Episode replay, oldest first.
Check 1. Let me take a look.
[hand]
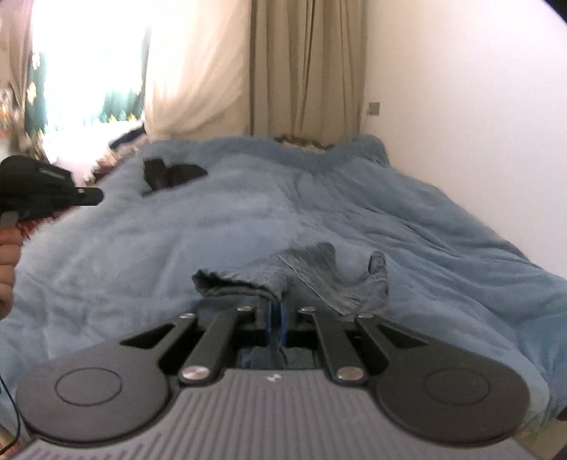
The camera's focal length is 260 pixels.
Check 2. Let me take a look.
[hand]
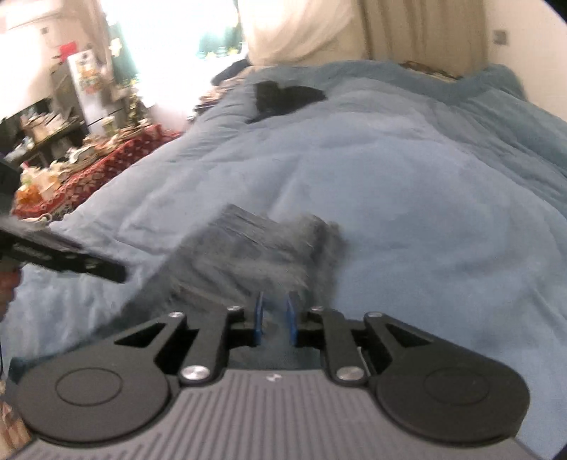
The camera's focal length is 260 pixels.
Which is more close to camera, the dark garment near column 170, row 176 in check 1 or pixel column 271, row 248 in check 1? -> It's pixel column 271, row 248 in check 1.
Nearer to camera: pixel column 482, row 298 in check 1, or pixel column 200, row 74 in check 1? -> The closer one is pixel column 482, row 298 in check 1.
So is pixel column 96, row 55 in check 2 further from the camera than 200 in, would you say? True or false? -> False.
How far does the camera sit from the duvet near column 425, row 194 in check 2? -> Around 10.5 in.
